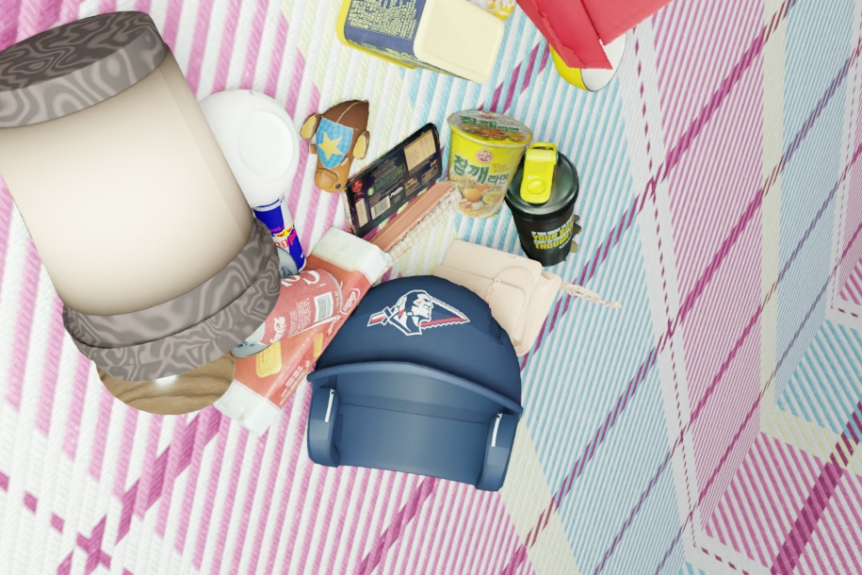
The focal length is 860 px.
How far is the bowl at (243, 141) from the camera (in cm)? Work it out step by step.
Edges: (226, 90), (282, 198)
Real span: about 10.6 cm
Span in the image = sqrt((282 - 226)^2 + (198 - 90)^2) = 122 px
Distance from the camera = focal length * real span / span in the image = 860 * 10.6 / 122 = 74.7 cm
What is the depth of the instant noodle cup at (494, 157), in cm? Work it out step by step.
Edges: (486, 111), (486, 217)
Real span: about 12.7 cm
Span in the image = 217 - 111 = 106 px
Distance from the camera = focal length * real span / span in the image = 860 * 12.7 / 106 = 103.0 cm
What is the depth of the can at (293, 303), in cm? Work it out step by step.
Edges: (245, 340), (341, 300)
Real span: about 9.7 cm
Span in the image = sqrt((341 - 245)^2 + (340 - 300)^2) = 104 px
Distance from the camera = focal length * real span / span in the image = 860 * 9.7 / 104 = 80.2 cm
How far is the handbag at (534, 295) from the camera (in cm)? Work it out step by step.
Edges: (432, 273), (619, 306)
Real span: about 24.0 cm
Span in the image = sqrt((619 - 432)^2 + (306 - 273)^2) = 190 px
Distance from the camera = focal length * real span / span in the image = 860 * 24.0 / 190 = 108.6 cm
